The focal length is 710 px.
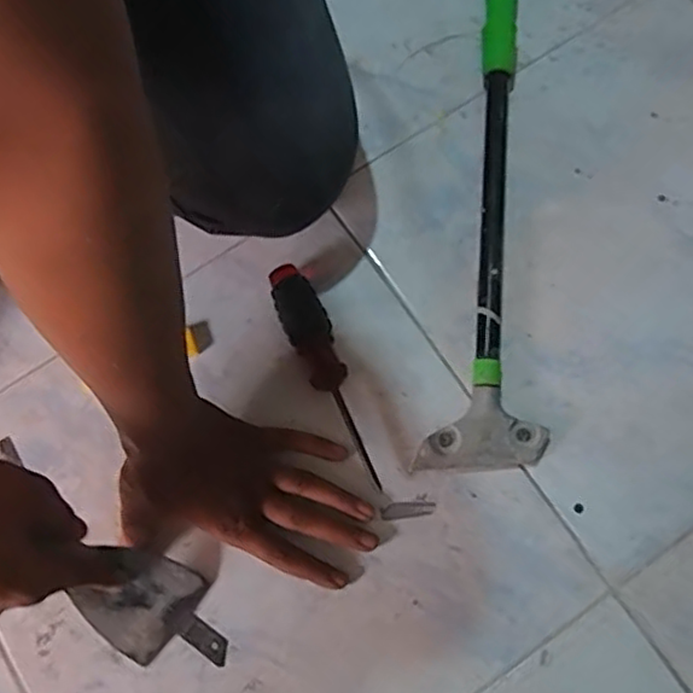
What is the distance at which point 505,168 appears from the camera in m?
0.61

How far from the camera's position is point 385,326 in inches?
23.09

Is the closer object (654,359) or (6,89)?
(6,89)

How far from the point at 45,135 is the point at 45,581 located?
0.895 feet

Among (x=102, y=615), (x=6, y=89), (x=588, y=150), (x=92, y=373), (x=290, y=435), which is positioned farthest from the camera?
(x=588, y=150)

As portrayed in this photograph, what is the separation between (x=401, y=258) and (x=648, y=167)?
0.23 meters

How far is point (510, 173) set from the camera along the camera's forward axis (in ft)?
2.01

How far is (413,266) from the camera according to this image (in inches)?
23.66

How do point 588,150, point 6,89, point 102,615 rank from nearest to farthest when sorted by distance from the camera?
point 6,89 → point 102,615 → point 588,150

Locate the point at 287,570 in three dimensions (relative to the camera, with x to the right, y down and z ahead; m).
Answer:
(-0.043, 0.164, 0.522)

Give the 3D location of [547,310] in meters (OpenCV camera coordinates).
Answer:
(0.165, -0.029, 0.584)

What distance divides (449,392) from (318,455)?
0.379 ft

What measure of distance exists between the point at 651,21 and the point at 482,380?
0.38 m

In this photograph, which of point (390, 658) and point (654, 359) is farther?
point (654, 359)

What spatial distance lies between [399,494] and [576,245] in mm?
254

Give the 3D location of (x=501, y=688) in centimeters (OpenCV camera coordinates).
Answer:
(11.0, 24.4, 50.5)

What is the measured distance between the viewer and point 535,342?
0.58 m

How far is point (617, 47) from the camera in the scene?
65.0 cm

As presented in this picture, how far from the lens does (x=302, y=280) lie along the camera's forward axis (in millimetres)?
570

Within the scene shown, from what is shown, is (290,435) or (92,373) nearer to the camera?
(92,373)

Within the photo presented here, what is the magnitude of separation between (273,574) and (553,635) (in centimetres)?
20.9

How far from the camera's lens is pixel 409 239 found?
0.61m

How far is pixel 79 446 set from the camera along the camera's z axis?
0.57 meters
